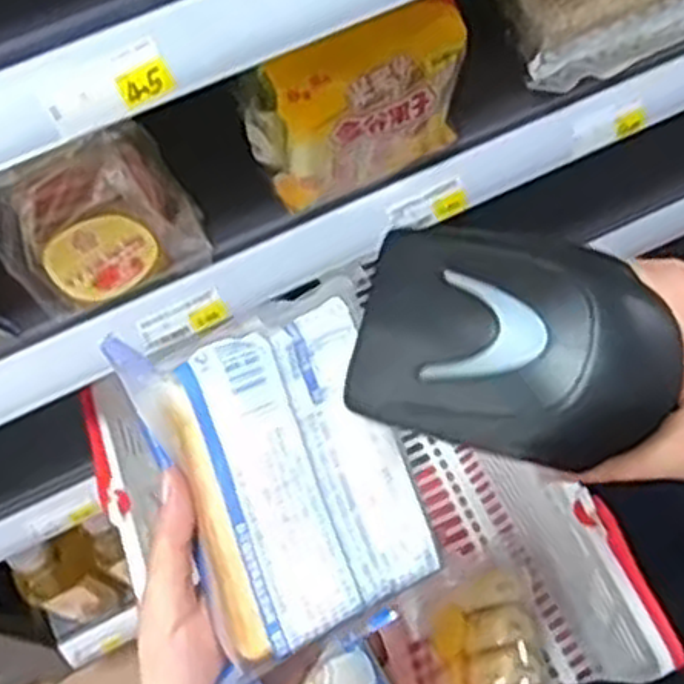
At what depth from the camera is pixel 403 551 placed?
39.6 cm

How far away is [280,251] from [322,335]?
32.4cm

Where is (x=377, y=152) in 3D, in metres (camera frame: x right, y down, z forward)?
(0.024, -0.127, 0.662)

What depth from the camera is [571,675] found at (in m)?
0.848

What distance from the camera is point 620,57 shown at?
72.2cm

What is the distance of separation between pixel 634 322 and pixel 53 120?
0.297 meters

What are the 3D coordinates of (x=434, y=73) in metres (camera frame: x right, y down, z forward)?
(0.058, -0.171, 0.626)

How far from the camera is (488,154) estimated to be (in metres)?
0.729

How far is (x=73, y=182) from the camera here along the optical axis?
1.985 feet

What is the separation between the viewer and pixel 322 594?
38.4 centimetres

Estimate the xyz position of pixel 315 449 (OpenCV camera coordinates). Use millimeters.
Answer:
(-10, 40, 388)

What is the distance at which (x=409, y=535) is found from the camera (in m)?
0.397

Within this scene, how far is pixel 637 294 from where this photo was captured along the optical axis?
308mm

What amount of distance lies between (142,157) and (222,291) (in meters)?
0.109

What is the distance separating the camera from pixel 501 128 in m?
0.718
